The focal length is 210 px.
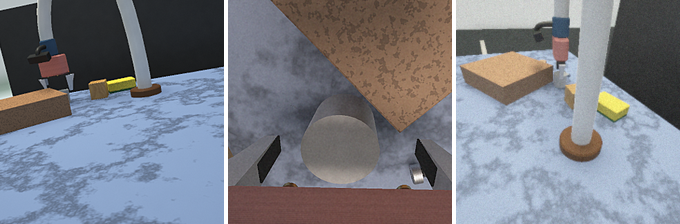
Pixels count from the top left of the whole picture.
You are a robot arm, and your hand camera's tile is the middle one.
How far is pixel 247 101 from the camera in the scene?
0.16 meters

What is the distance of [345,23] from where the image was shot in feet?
0.25

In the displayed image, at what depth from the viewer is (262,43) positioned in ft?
0.46

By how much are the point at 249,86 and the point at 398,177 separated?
0.14 m

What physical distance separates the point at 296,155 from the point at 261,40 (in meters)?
0.09

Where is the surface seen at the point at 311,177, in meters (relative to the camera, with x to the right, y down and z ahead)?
(-0.024, 0.055, 0.176)

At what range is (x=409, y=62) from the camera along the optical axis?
0.264ft

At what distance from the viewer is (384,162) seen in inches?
6.51

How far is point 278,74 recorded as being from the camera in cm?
14.7

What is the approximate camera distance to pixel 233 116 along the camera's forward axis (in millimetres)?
161

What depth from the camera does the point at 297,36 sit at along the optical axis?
0.14m

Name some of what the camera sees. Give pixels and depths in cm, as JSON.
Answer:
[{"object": "cylinder", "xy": [341, 140], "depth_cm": 11.5}, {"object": "bolt", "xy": [419, 173], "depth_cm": 15.1}]

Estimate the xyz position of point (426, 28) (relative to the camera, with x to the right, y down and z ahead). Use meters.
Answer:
(0.032, -0.031, 0.075)
